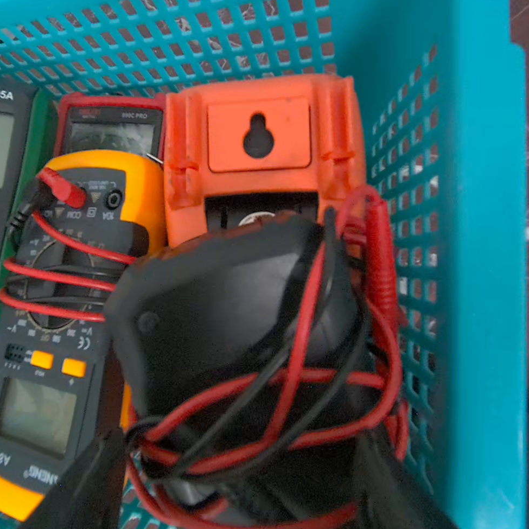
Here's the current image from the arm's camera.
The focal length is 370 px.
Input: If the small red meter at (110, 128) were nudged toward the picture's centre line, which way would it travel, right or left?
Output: right
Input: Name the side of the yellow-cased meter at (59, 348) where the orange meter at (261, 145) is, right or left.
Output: right
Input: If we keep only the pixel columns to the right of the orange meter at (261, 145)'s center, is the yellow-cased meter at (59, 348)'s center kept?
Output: no
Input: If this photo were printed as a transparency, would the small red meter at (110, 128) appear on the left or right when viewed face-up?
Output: left
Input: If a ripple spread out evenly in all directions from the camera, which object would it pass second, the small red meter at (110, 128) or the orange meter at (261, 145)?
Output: the small red meter
